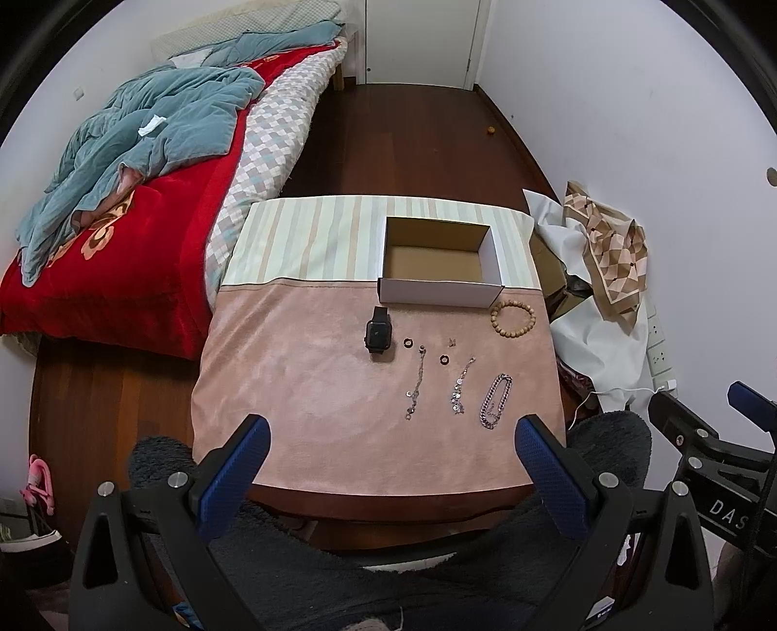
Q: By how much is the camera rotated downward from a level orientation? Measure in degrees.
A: 64
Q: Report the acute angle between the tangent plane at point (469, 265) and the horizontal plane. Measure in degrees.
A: 1
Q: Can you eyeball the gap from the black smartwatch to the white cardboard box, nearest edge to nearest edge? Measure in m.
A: 0.019
